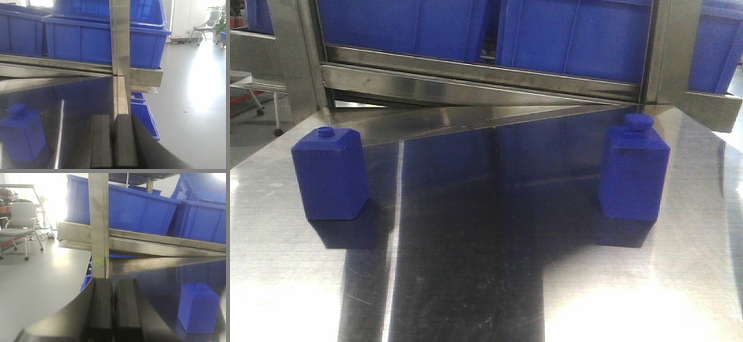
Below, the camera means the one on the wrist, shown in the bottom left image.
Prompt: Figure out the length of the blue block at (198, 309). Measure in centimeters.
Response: 8.2 cm.

